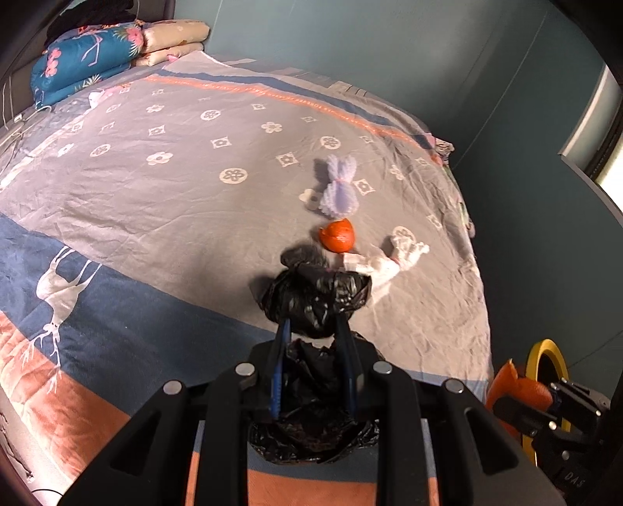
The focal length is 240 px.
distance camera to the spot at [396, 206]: 416 millimetres
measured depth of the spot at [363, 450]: 168 millimetres
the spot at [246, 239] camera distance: 280 millimetres
